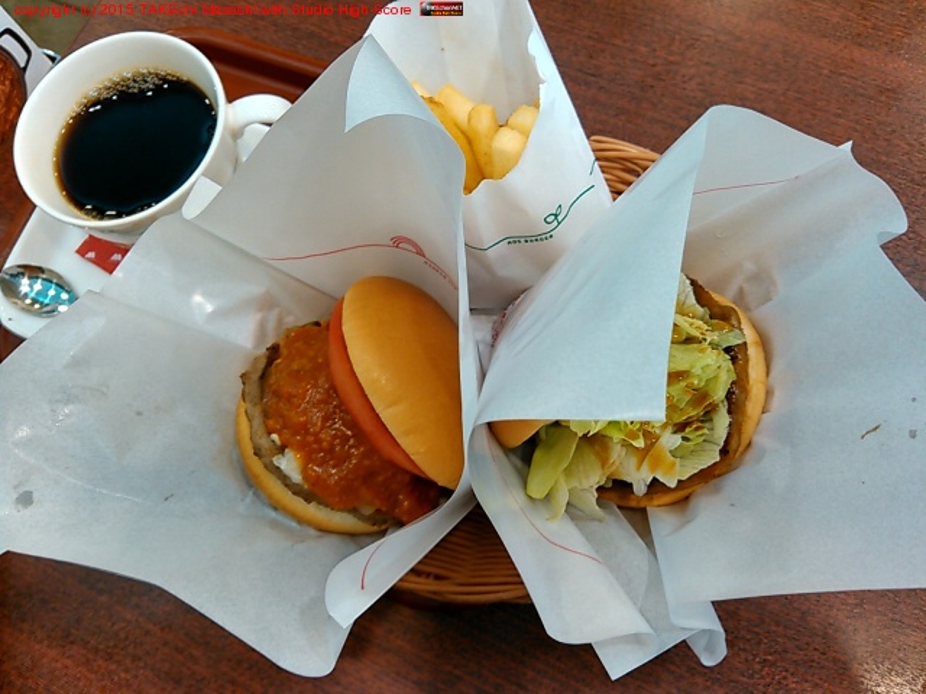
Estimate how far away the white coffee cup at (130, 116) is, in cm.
34.1
